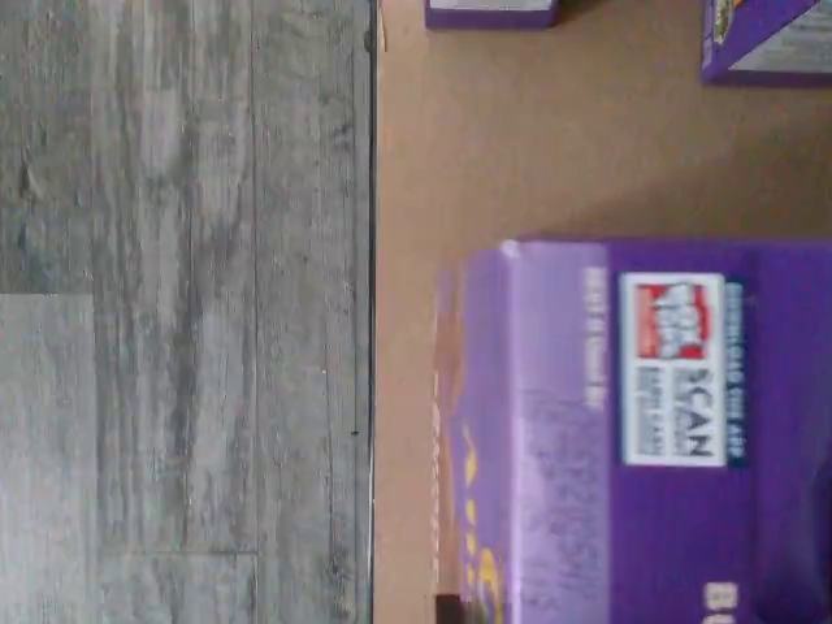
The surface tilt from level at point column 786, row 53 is 90 degrees.
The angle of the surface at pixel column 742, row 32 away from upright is 1 degree.
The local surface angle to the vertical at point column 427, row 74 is 90 degrees.
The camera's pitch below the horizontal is 87 degrees.
